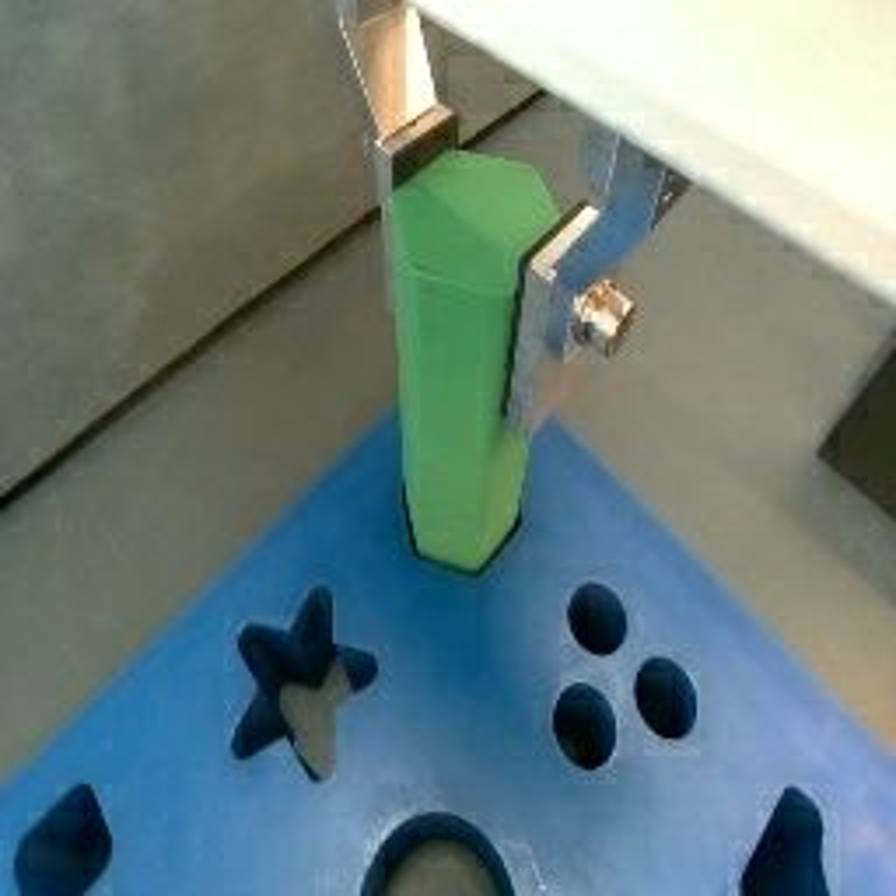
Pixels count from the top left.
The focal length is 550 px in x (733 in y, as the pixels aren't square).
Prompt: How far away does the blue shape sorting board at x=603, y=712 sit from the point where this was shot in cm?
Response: 17.1

